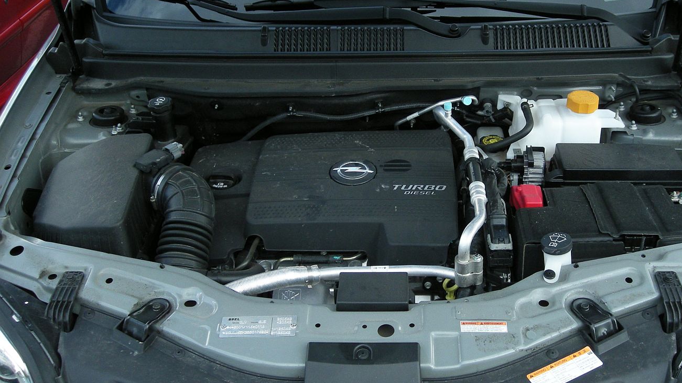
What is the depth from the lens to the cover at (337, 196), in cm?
145.8
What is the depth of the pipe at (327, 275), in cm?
125.8
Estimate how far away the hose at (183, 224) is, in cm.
141.3
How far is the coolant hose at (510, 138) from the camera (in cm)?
159.4
